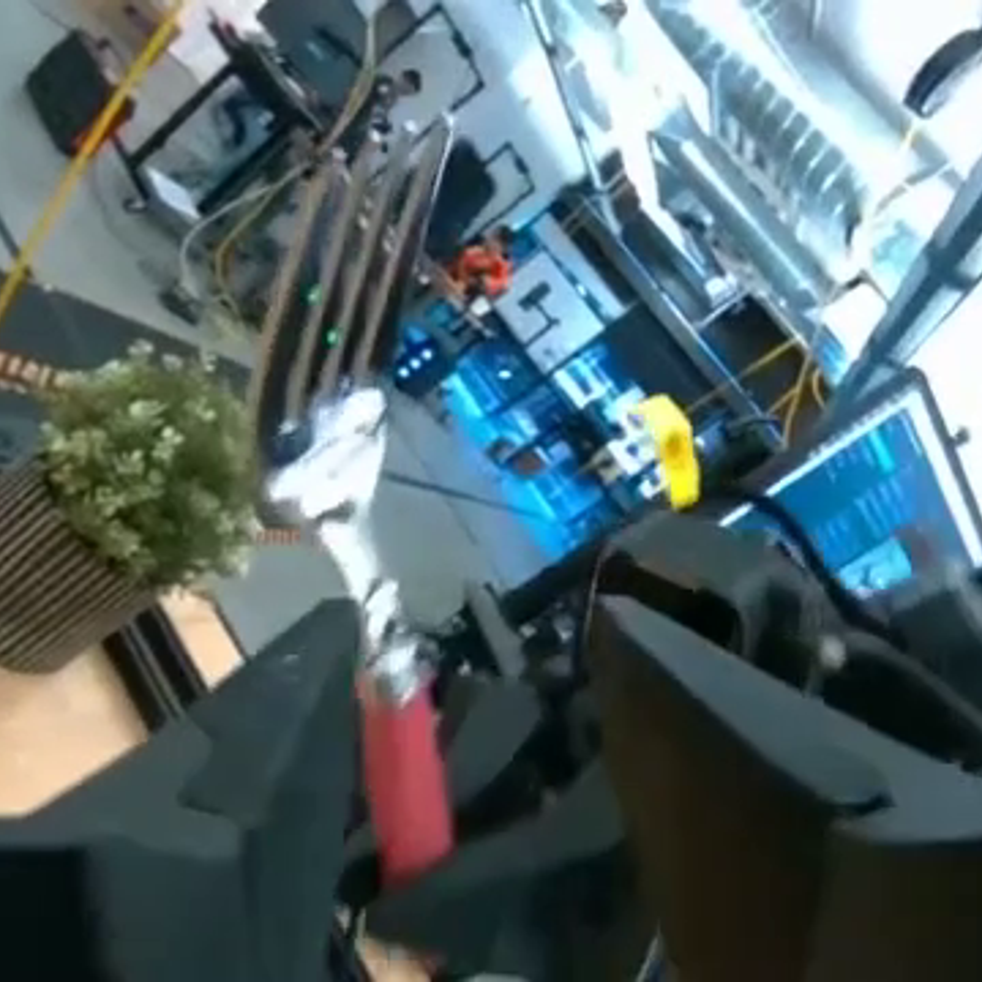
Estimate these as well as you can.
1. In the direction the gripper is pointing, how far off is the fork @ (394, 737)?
Looks like 3.7 centimeters.
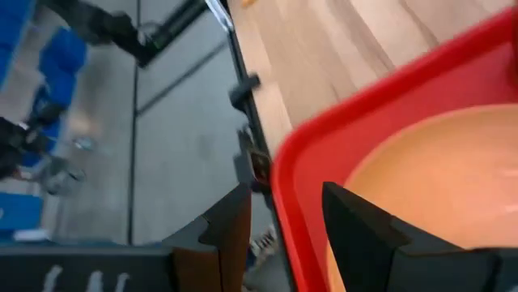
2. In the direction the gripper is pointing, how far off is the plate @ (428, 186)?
Looks like 11.6 centimeters.
